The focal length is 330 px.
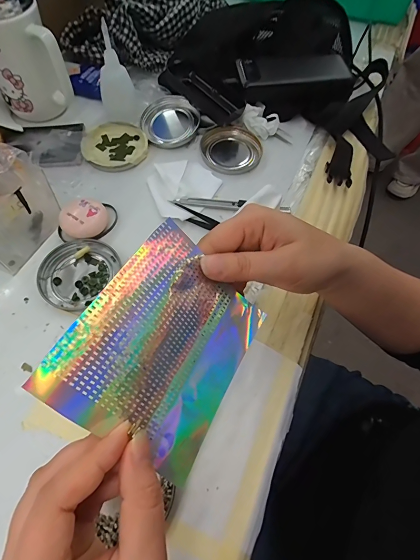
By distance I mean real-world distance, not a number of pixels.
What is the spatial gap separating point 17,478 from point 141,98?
0.46 meters

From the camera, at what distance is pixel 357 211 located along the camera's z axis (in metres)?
0.40

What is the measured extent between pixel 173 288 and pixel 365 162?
36.3 cm

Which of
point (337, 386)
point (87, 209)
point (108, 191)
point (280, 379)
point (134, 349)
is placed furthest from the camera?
point (337, 386)

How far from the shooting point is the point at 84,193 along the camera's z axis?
1.267 ft

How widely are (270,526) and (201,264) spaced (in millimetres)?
349

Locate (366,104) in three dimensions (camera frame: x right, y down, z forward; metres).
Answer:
(0.224, -0.251, 0.472)

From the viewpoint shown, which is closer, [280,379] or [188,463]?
[188,463]

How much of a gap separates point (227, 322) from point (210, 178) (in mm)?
231

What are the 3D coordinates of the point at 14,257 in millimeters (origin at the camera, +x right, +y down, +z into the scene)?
(-199, -23, 332)

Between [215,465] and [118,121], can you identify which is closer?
[215,465]

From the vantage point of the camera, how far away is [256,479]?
250mm

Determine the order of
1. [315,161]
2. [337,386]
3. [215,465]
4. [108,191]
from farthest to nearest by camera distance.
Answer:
[337,386] → [315,161] → [108,191] → [215,465]

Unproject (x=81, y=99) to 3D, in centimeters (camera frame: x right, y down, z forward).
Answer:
(-18.2, -25.6, 46.8)

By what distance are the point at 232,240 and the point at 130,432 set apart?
13.2 centimetres

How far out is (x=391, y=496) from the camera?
22.6 cm

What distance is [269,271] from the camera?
215mm

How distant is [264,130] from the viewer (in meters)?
0.43

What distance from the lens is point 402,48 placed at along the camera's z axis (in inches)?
23.60

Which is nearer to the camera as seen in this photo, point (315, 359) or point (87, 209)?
point (87, 209)

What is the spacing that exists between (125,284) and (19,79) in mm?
359

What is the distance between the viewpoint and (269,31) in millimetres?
533

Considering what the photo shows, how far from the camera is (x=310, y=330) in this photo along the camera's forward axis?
0.32 m
